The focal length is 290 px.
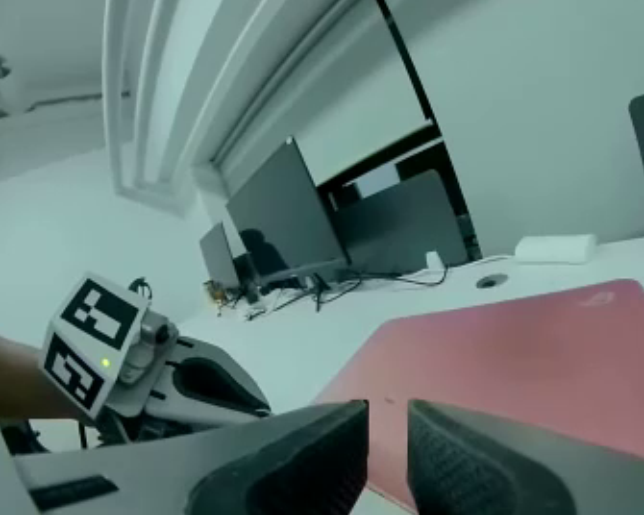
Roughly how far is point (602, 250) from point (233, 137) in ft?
6.700

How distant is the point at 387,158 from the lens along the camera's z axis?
107.2cm

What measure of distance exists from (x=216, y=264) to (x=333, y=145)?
110.6 cm

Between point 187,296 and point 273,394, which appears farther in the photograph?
point 187,296

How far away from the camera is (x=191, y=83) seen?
1482 millimetres

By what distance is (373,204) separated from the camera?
0.795m

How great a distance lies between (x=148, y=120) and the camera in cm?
175.1

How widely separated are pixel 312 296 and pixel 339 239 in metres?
0.367

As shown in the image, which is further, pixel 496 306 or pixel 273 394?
pixel 273 394

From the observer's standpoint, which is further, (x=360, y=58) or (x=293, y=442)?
(x=360, y=58)

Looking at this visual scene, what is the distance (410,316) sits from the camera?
541 mm

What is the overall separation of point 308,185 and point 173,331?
548 millimetres

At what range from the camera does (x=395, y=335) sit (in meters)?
0.488

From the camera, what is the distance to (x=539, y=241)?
1.566 feet

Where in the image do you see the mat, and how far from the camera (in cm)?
[541, 364], 24.6 cm

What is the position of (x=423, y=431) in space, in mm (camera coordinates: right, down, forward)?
(32, 59, 84)

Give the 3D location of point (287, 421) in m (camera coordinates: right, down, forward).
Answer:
(-0.011, 0.046, 0.076)

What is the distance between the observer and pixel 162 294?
2635 mm
